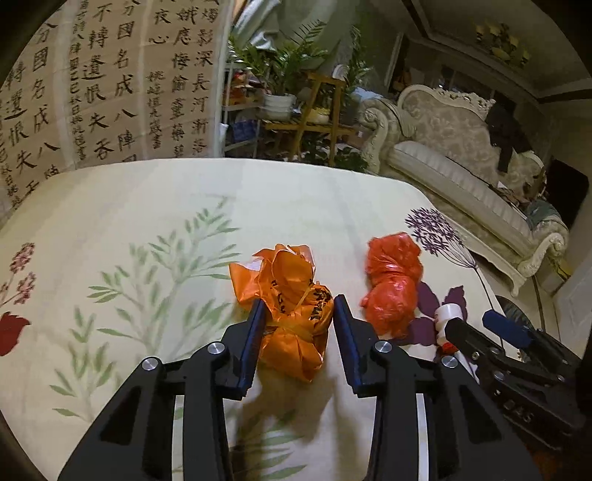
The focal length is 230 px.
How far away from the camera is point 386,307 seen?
148mm

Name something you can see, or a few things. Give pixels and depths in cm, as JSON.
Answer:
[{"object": "orange plastic bag", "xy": [292, 307], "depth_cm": 11.2}, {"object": "red plastic bag", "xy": [392, 284], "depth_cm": 15.6}, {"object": "table", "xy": [148, 221], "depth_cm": 19.4}]

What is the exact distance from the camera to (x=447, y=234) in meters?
0.275

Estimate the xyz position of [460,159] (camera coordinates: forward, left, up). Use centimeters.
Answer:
(146.8, -138.7, 76.3)

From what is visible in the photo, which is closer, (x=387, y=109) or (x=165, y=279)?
(x=165, y=279)

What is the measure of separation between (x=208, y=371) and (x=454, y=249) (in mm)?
309

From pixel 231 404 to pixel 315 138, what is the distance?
1.304 m

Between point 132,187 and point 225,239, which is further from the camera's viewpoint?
point 132,187

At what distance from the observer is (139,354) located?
10.9cm

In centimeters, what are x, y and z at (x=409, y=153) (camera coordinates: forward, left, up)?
(127.1, -72.6, 62.3)

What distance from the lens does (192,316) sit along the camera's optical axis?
140 millimetres

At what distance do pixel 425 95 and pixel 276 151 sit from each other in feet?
5.073

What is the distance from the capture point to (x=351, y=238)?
9.04 inches

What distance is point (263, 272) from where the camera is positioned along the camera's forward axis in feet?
0.408

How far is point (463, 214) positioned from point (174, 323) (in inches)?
64.22

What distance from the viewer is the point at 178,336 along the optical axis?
12.7cm

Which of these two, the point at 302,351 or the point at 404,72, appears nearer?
the point at 302,351

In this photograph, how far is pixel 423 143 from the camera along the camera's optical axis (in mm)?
1611
